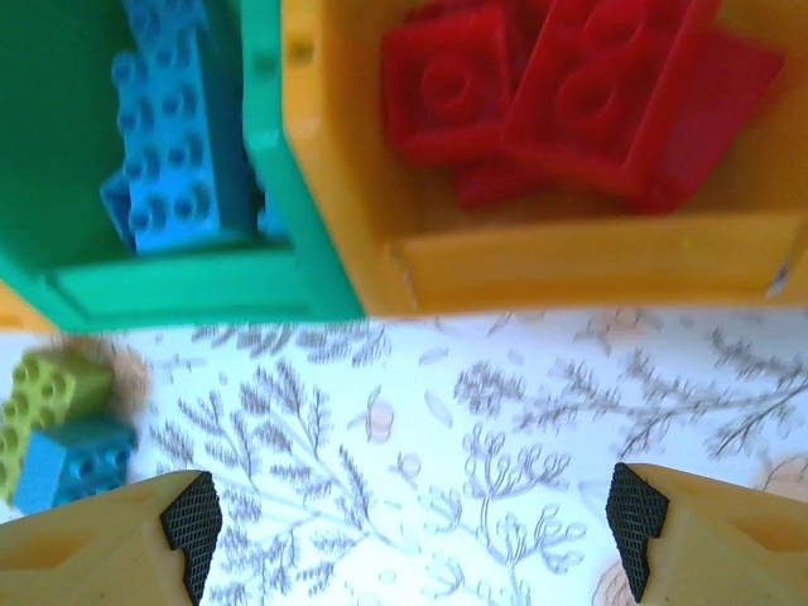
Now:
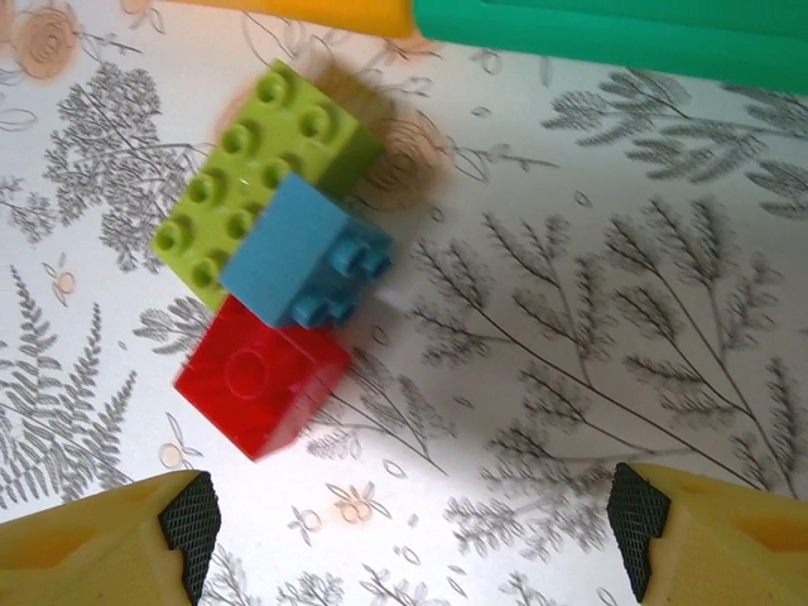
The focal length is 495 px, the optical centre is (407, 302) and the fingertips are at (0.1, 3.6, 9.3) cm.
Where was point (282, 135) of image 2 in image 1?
[37, 398]
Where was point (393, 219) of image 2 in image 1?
[131, 419]
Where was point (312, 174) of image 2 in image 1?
[59, 417]
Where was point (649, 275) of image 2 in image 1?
[266, 415]
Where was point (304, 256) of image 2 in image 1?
[50, 478]
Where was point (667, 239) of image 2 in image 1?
[269, 390]
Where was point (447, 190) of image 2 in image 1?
[154, 391]
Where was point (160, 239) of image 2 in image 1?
out of view
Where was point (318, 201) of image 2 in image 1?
[49, 444]
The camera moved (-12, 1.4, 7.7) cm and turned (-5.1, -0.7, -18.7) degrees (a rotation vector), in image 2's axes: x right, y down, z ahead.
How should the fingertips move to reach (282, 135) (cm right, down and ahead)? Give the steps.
In image 1: (37, 398)
Lens distortion: small
Corrected for the turn = (37, 398) rotated by (5.1, 0.7, 18.7) degrees = (43, 232)
Disparity in x = 43 - 282 = -239 px
Pixels from centre = 43 - 407 = -364 px
Depth = (focal length * move right - pixels from centre * move ahead) / disparity = (495 * (-12) - (-364) * 7.7) / (-239) = (-5940 - (-2802.8)) / (-239) = -3137.2 / (-239) = 13.1 cm
Right of the camera = (x - centre x) * depth / focal length = (282 - 407) * 13.1 / 495 = -3.3 cm
Down from the camera = (y - centre y) * depth / focal length = (135 - 302) * 13.1 / 495 = -4.4 cm
From the fingertips = (right, down, depth) - fingertips = (-3.3, -4.4, 13.1) - (0.1, 3.6, 9.3) = (-3.4, -8.0, 3.8) cm
Between the fingers? no
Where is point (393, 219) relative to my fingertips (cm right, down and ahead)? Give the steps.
In image 1: (131, 419)
Lens distortion: small
Corrected for the turn = (131, 419) rotated by (5.1, 0.7, 18.7) degrees = (126, 282)
Disparity in x = 126 - 393 = -267 px
Pixels from centre = 126 - 407 = -281 px
Depth = (focal length * move right - pixels from centre * move ahead) / disparity = (495 * (-12) - (-281) * 7.7) / (-267) = (-5940 - (-2163.7)) / (-267) = -3776.3 / (-267) = 14.1 cm
Right of the camera = (x - centre x) * depth / focal length = (393 - 407) * 14.1 / 495 = -0.4 cm
Down from the camera = (y - centre y) * depth / focal length = (219 - 302) * 14.1 / 495 = -2.4 cm
From the fingertips = (right, down, depth) - fingertips = (-0.4, -2.4, 14.1) - (0.1, 3.6, 9.3) = (-0.5, -6.0, 4.8) cm
Between the fingers? no
